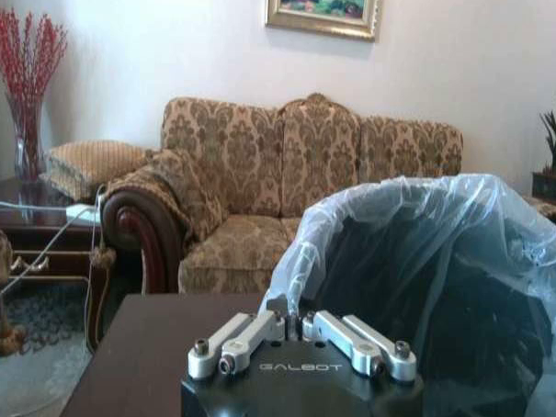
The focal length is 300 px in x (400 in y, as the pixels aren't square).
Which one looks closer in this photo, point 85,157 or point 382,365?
point 382,365

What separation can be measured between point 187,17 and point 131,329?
1770mm

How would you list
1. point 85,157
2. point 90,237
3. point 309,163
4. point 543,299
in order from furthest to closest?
point 309,163 > point 85,157 > point 90,237 > point 543,299

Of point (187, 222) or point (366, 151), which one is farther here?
point (366, 151)

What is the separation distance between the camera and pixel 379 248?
25.9 centimetres

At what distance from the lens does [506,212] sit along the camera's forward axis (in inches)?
9.01

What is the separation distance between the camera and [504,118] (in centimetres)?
253.3

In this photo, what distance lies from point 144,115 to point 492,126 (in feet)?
9.15

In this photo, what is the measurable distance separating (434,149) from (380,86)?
0.55 meters

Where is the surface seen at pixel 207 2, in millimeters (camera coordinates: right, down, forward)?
(-491, -1066, 2038)

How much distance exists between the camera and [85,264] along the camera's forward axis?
4.464 ft

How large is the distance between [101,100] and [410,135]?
2.15 metres

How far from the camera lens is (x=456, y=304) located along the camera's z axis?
265mm

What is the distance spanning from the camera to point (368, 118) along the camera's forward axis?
211.5 cm

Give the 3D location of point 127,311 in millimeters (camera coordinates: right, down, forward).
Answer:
(-428, 219, 837)

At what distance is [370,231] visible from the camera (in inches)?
9.92

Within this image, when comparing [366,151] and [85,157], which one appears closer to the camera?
[85,157]

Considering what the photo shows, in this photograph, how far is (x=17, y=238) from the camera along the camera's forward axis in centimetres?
130.3

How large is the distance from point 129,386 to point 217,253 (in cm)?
75.7

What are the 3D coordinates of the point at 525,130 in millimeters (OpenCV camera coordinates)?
(2134, -503, 2584)

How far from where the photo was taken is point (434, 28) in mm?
2330

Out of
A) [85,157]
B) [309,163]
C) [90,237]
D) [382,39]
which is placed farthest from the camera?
[382,39]

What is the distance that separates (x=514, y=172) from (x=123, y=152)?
311.9 centimetres
